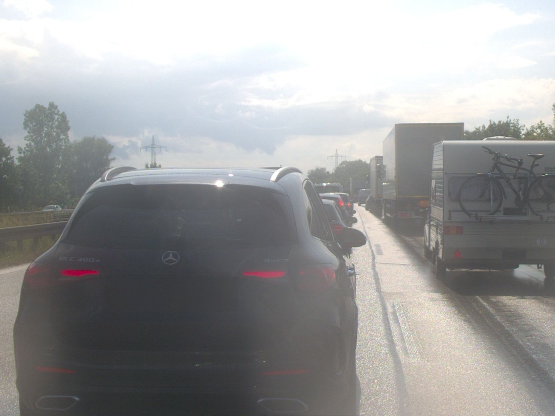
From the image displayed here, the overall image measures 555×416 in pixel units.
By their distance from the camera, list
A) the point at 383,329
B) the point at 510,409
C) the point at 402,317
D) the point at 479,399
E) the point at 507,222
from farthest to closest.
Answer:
the point at 507,222 > the point at 402,317 > the point at 383,329 > the point at 479,399 > the point at 510,409

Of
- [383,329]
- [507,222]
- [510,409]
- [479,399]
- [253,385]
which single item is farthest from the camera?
[507,222]

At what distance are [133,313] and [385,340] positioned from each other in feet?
21.1

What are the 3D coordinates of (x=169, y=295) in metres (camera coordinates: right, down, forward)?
(-0.54, 0.43, 5.91)

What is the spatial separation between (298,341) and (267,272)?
37cm

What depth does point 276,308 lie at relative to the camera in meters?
5.86

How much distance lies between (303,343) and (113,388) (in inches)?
38.2

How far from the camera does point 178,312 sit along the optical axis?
19.2 ft

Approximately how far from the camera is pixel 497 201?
19.2 metres

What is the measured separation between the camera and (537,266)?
1933 centimetres

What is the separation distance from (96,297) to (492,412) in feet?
11.4

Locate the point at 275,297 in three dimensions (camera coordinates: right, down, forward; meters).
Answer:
(-0.01, 0.44, 5.91)

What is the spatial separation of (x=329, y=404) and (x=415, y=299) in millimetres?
11233

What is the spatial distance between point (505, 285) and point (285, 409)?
45.4ft

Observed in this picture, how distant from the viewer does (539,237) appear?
19.0 m

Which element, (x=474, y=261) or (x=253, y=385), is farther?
(x=474, y=261)

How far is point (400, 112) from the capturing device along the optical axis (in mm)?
44443

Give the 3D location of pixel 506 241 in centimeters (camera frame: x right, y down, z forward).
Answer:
(369, 53, 1912)

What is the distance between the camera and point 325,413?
19.2 feet

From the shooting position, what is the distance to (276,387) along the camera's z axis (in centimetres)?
579

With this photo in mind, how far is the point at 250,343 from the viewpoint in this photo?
19.1 feet

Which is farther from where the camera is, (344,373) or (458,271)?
(458,271)
